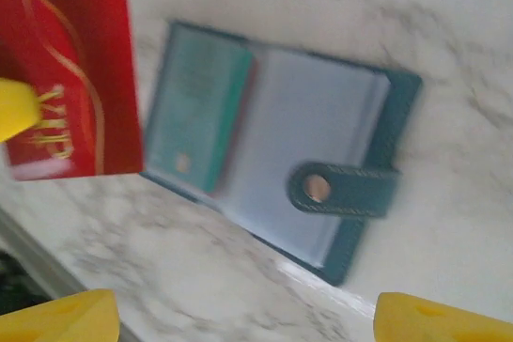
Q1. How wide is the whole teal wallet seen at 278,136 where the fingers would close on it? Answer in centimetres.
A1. 9.8 centimetres

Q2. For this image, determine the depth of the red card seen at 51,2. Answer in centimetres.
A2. 13.0 centimetres

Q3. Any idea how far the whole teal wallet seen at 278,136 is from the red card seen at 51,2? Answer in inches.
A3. 4.4 inches

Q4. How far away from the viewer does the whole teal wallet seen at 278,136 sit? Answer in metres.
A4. 0.188 metres

